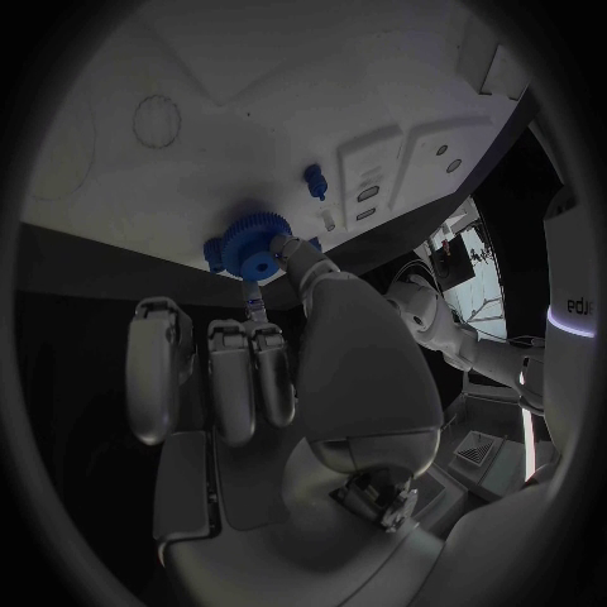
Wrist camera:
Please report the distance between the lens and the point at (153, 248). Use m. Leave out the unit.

0.106

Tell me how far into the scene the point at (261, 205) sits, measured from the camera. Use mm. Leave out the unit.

125

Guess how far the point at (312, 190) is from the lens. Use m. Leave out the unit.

0.111

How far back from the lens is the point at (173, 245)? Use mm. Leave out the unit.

117

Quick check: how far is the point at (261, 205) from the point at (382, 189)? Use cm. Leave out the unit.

11.7

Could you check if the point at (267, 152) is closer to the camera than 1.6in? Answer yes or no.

No.

